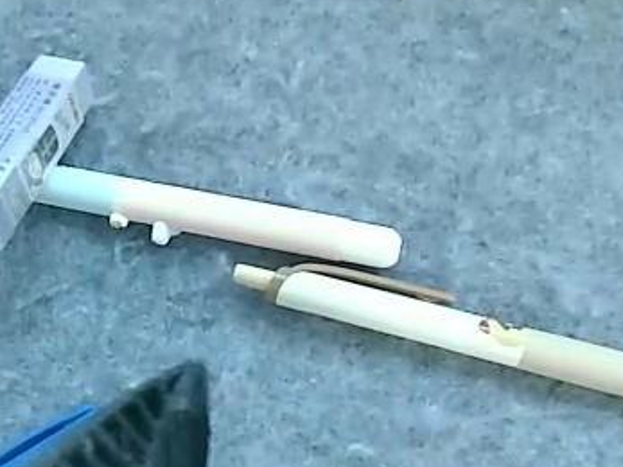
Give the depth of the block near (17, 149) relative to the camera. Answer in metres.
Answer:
The camera is 0.206 metres from the block near (17, 149).
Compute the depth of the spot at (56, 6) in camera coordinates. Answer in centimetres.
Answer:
Approximately 25.1 centimetres.
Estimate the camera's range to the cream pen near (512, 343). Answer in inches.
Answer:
It's 8.0 inches away.
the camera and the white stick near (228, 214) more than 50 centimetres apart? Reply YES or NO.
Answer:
NO
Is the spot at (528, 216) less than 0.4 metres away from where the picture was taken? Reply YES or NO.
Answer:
YES
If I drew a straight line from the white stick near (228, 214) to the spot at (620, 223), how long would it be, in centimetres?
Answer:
Around 10.5 centimetres.
